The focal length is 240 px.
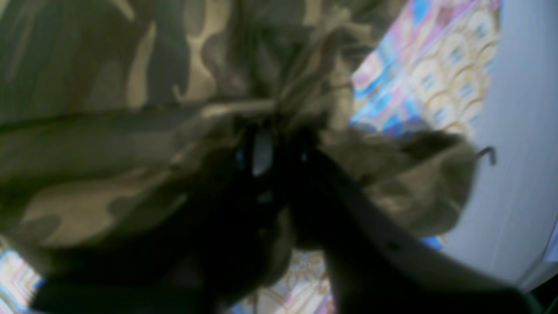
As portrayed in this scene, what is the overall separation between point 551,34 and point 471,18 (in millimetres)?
101

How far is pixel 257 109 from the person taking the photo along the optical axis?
0.12 meters

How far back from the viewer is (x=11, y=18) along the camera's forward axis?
87 mm

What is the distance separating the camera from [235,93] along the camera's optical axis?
11.8 cm

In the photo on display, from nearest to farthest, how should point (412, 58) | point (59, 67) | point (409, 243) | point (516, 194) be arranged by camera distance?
1. point (409, 243)
2. point (59, 67)
3. point (412, 58)
4. point (516, 194)

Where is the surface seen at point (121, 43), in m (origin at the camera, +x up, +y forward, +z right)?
(0.049, 0.102, -0.068)

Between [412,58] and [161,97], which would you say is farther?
[412,58]

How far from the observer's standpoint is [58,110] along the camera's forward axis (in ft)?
0.33

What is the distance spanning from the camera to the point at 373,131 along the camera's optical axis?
0.15m

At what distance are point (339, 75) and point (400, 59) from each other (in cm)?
6.0

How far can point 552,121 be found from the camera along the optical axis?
0.22m

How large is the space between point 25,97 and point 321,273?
18.7cm

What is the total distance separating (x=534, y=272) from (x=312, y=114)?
328 mm

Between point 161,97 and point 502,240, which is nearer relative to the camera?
point 161,97

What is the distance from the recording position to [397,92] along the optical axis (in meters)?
0.16

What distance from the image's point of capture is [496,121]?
0.656ft

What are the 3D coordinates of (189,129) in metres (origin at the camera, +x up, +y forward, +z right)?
(0.013, 0.114, -0.043)

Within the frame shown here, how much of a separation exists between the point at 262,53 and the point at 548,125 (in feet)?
0.94

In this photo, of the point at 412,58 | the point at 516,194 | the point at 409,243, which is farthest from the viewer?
the point at 516,194

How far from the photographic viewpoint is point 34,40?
0.297 ft

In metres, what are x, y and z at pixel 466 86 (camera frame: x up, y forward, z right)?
(0.054, 0.181, 0.143)

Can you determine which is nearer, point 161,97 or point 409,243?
point 409,243

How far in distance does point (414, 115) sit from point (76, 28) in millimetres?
195
